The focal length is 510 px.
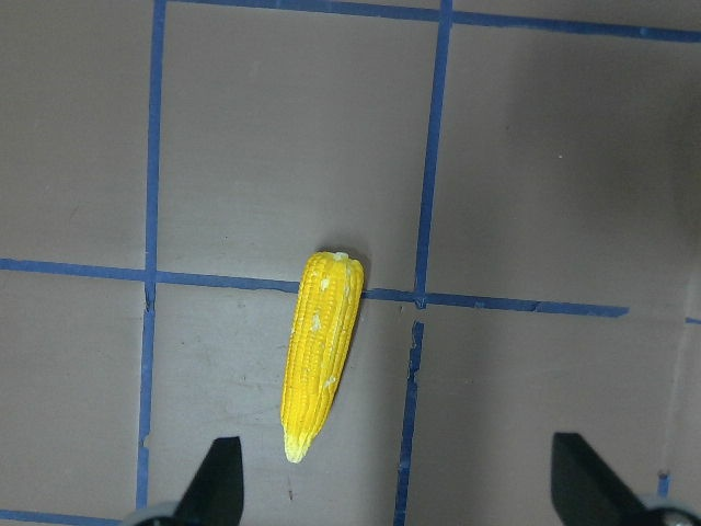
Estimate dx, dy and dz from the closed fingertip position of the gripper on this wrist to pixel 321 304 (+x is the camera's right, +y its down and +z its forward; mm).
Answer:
(-38, -27, 243)

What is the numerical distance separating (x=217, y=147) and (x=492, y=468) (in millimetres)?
380

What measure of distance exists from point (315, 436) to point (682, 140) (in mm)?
413

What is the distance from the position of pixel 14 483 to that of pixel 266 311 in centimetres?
29.2

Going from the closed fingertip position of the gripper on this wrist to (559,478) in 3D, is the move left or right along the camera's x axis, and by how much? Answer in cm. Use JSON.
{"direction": "right", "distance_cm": 4.4}

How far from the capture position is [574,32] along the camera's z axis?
0.424 meters

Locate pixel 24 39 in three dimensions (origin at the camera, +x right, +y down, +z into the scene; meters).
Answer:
(-0.280, -0.192, 0.430)

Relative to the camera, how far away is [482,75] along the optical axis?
1.408ft

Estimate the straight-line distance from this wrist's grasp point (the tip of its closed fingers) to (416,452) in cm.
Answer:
33.0

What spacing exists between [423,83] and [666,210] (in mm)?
238

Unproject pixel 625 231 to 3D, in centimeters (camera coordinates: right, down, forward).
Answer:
(23.7, -2.9, 44.2)

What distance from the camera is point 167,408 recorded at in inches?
18.32

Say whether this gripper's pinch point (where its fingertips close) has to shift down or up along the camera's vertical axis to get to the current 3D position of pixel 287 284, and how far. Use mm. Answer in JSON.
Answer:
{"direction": "up", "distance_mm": 40}

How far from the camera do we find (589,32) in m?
0.424

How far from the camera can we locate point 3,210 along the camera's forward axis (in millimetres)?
447

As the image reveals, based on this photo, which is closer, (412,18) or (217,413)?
(412,18)

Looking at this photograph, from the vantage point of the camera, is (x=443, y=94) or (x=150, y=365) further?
(x=150, y=365)

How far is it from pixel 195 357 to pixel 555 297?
0.327 metres

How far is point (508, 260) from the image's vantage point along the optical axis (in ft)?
1.465

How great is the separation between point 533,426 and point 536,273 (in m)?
0.141

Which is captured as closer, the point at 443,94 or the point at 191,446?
the point at 443,94

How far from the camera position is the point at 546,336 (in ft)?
1.487

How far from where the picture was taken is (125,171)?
0.442 meters

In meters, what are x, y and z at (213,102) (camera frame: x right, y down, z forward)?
(-0.120, -0.139, 0.435)

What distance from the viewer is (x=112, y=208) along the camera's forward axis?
1.462 ft
